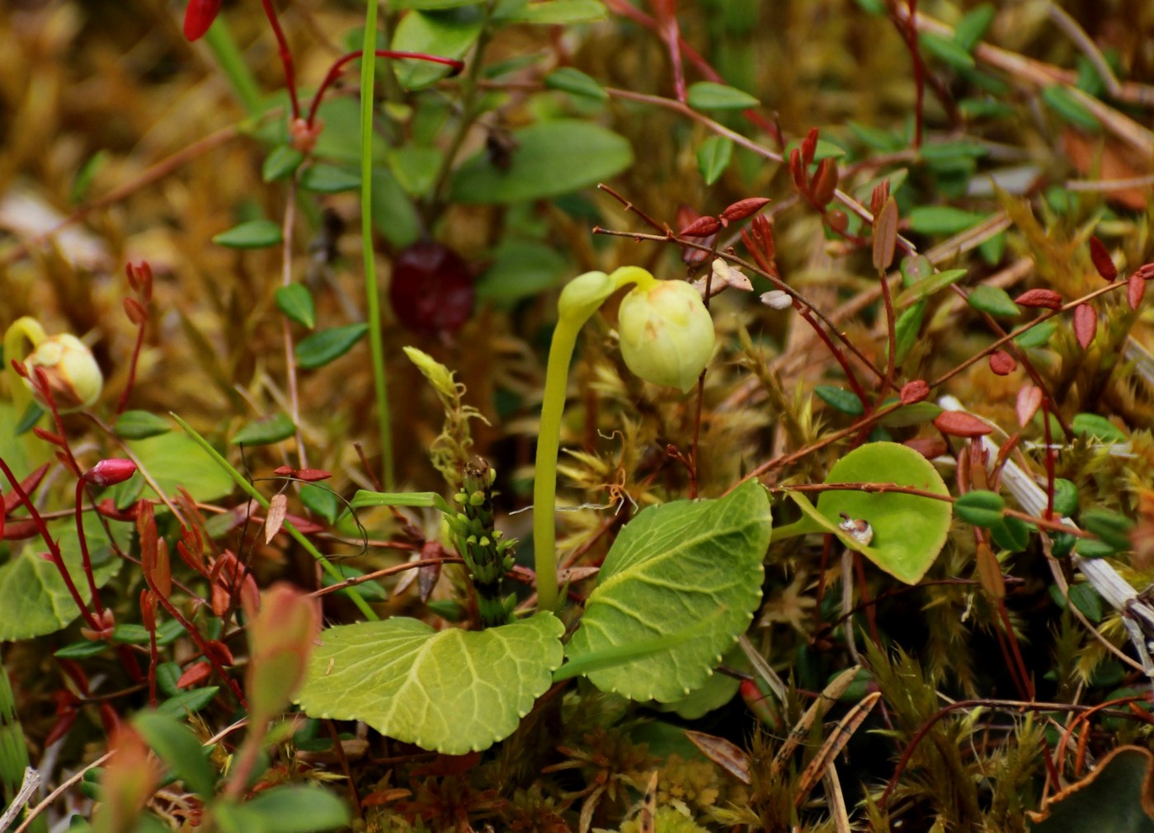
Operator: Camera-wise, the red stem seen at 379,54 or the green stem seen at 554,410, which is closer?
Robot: green stem
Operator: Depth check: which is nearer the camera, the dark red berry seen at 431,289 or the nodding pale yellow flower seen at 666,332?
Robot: nodding pale yellow flower
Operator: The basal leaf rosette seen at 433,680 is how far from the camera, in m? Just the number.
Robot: 0.136
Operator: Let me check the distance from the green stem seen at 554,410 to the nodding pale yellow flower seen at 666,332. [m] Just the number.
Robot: 0.014
